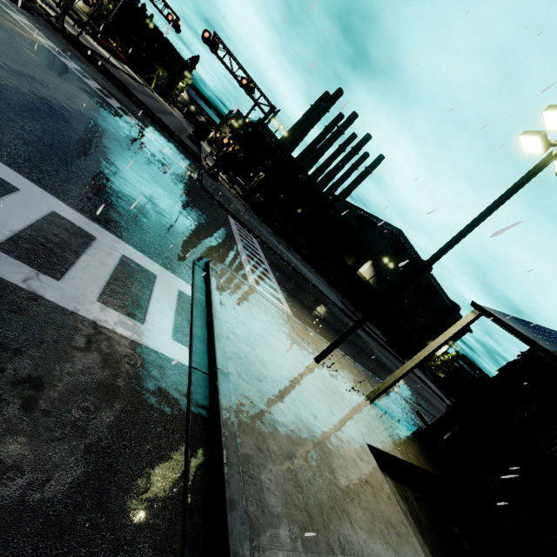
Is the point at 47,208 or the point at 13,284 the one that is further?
the point at 47,208

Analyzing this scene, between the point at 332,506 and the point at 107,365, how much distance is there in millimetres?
4296

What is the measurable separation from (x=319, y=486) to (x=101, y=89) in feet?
82.7

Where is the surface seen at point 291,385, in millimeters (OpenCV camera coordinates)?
(312, 2639, 6895)

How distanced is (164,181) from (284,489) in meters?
13.4

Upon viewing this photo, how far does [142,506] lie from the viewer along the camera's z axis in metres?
2.87

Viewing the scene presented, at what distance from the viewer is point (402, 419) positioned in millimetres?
12945

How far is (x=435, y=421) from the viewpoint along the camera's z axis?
14.1 metres

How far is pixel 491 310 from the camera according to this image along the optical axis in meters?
10.2

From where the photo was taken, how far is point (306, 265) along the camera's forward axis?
36031mm

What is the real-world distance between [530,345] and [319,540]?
8.51 metres

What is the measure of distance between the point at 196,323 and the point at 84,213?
11.2 feet

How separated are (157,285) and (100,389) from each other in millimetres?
3027

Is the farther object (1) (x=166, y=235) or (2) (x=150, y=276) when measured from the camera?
(1) (x=166, y=235)

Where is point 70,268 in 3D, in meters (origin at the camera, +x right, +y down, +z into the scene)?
(-3.42, -0.16, 4.57)

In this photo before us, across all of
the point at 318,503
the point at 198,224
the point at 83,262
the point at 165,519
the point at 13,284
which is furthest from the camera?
the point at 198,224

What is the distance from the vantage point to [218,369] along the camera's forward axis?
5.06m

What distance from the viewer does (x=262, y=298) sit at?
10.4 metres

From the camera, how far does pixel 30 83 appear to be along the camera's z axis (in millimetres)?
9492

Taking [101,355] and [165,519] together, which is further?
[101,355]

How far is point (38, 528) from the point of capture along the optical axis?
223 cm

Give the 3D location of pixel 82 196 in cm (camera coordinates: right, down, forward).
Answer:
(-463, -194, 657)

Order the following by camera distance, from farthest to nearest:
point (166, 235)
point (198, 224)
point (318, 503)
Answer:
point (198, 224), point (166, 235), point (318, 503)
